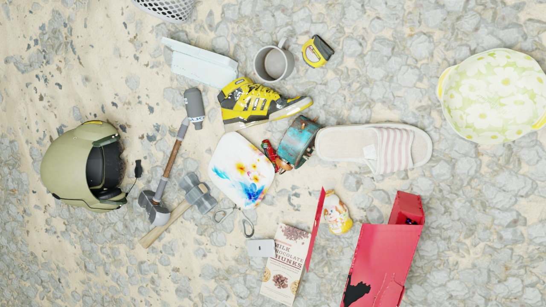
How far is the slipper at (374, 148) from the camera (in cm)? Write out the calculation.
Edge pixels: (314, 148), (432, 148)
True span across the view ~ 26.2 cm
Span in the image = 432 - 314 = 118 px
Focal length ~ 390 px
Depth = focal length * true span / span in the image = 390 * 26.2 / 118 = 86.6 cm
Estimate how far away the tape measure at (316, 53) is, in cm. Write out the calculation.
Edge pixels: (305, 42), (326, 62)
True span across the view ~ 6.7 cm
Span in the image = sqrt((326 - 305)**2 + (62 - 42)**2) = 29 px
Depth = focal length * true span / span in the image = 390 * 6.7 / 29 = 90.1 cm
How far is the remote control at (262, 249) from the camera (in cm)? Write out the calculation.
Edge pixels: (247, 249), (275, 248)
True span across the view ~ 7.6 cm
Span in the image = sqrt((275 - 247)**2 + (249 - 248)**2) = 28 px
Depth = focal length * true span / span in the image = 390 * 7.6 / 28 = 105.9 cm
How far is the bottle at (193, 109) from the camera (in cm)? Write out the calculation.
Edge pixels: (191, 88), (198, 130)
True span across the view ~ 11.4 cm
Span in the image = sqrt((198 - 191)**2 + (130 - 88)**2) = 43 px
Depth = focal length * true span / span in the image = 390 * 11.4 / 43 = 103.4 cm
